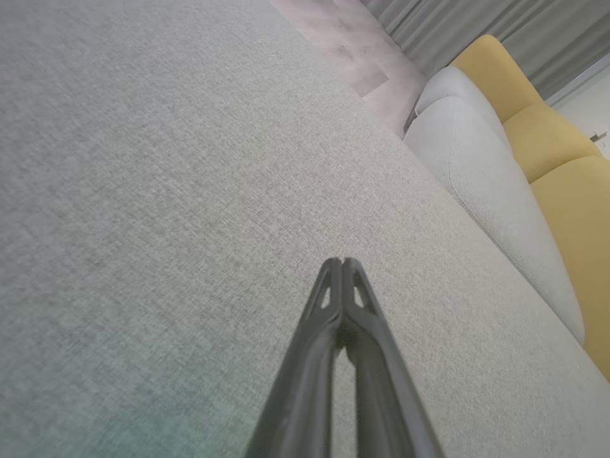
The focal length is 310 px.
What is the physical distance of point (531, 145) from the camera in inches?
65.31

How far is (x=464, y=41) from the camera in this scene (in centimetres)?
293.2

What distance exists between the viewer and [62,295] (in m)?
0.107

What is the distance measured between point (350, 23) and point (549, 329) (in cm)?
251.8

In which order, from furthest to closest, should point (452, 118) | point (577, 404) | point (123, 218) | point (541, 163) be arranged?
point (541, 163)
point (452, 118)
point (577, 404)
point (123, 218)

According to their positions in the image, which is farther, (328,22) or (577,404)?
(328,22)

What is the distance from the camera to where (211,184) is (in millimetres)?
160

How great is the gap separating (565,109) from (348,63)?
6.872 ft

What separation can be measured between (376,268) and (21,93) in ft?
0.617

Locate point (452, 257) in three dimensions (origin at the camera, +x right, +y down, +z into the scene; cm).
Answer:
(13.2, 2.6, 26.6)

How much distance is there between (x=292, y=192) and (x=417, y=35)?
364.7 centimetres

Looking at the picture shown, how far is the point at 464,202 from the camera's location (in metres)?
0.577

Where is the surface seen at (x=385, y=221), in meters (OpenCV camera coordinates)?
(0.061, -0.006, 0.231)

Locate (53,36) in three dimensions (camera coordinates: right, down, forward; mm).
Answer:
(-118, -90, 155)

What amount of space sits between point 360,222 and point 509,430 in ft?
0.572

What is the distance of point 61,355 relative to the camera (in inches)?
3.93

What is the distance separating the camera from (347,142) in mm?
265

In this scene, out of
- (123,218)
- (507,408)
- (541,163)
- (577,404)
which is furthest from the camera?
(541,163)

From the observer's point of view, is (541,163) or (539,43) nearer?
(541,163)

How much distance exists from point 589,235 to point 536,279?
0.555 meters

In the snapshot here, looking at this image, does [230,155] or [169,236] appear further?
[230,155]

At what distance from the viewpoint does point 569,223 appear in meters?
1.023

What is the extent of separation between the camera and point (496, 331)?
0.242m
